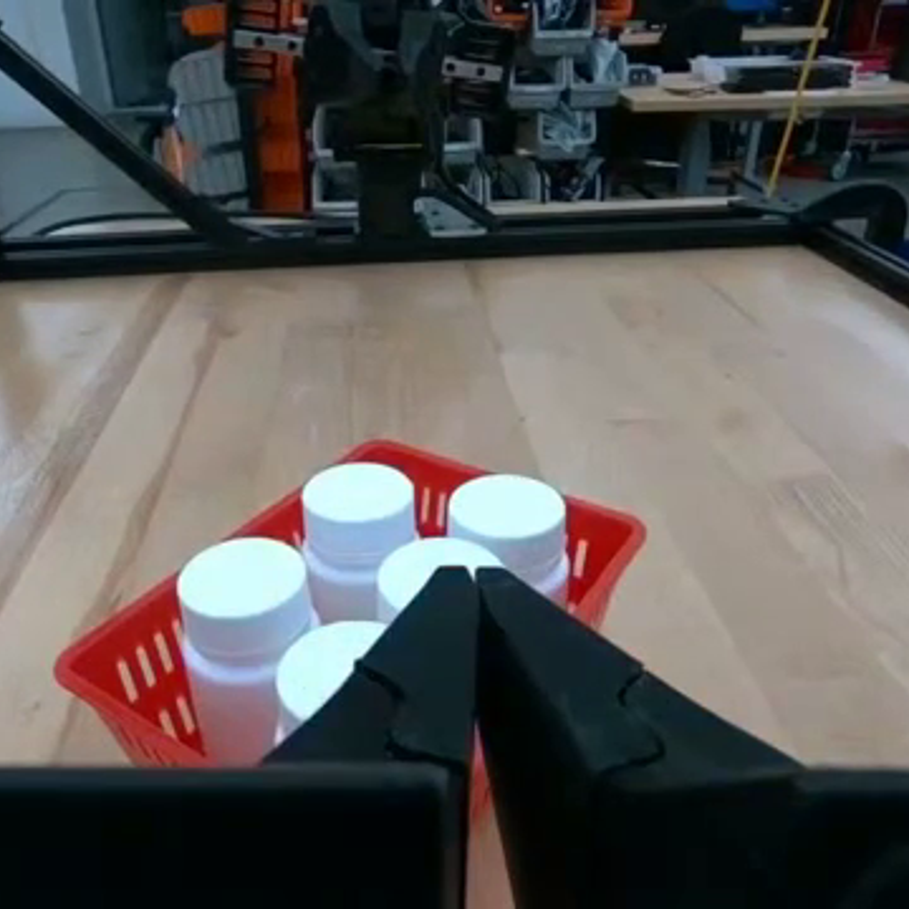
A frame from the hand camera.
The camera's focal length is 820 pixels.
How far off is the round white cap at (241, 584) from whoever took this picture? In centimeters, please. 22.2cm
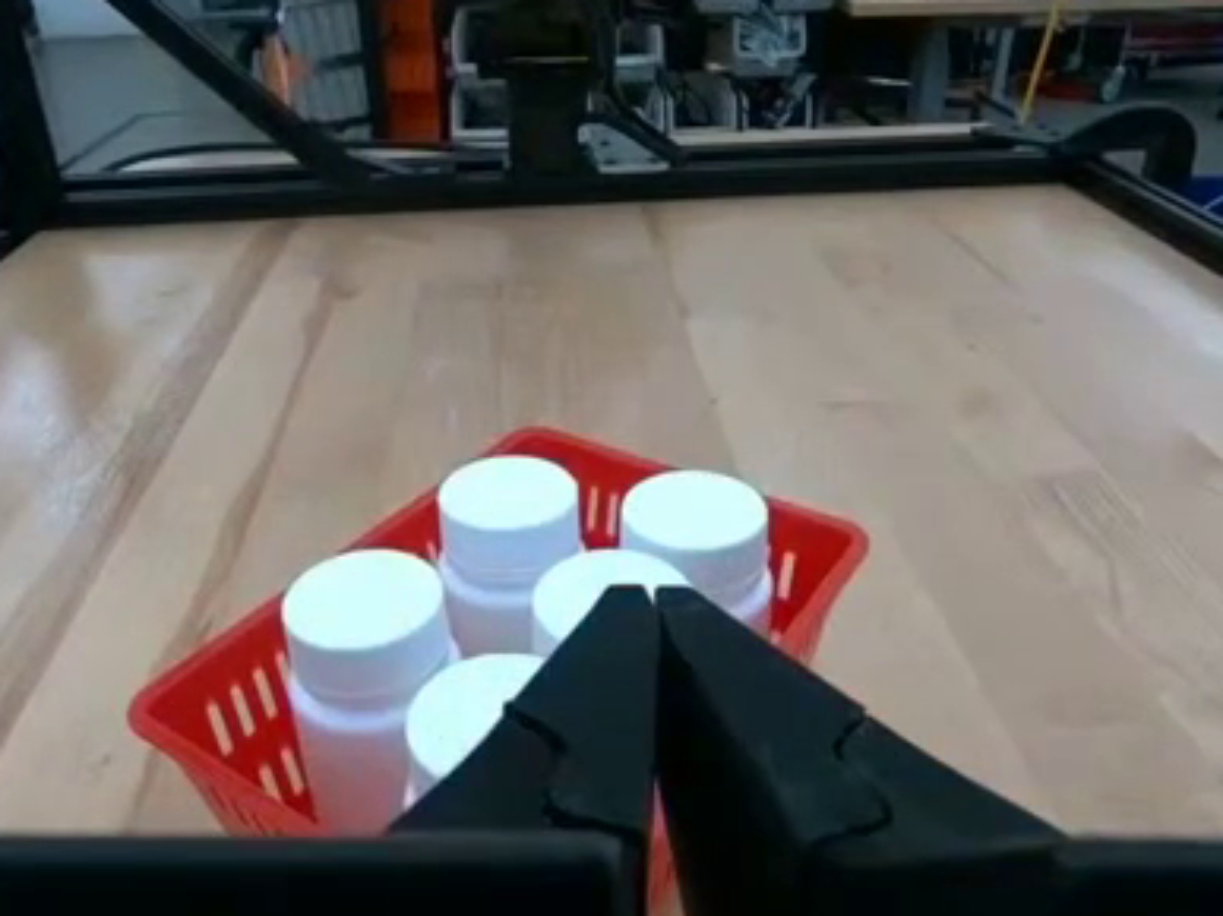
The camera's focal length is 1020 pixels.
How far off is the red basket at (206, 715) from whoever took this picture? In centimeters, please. 23.5cm
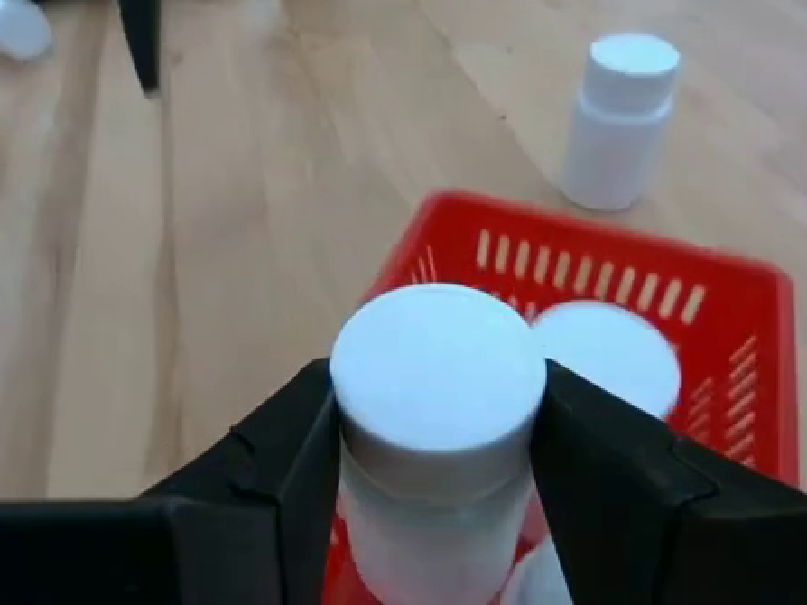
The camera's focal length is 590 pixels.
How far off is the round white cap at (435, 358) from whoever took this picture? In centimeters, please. 9.6cm
